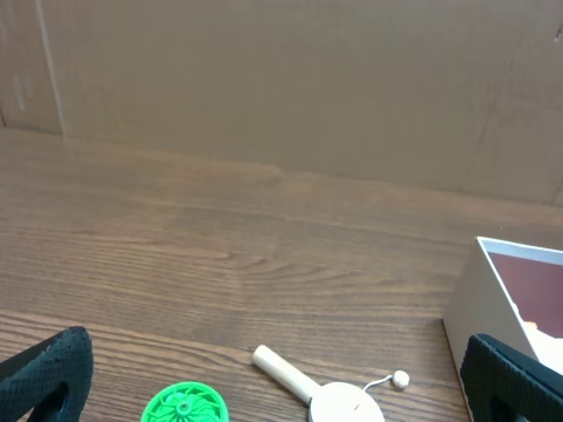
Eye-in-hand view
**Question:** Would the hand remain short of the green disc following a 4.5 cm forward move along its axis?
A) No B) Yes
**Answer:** B

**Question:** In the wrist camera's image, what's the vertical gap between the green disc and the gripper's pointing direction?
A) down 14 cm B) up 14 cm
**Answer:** A

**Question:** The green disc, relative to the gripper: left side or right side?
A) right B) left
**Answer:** B

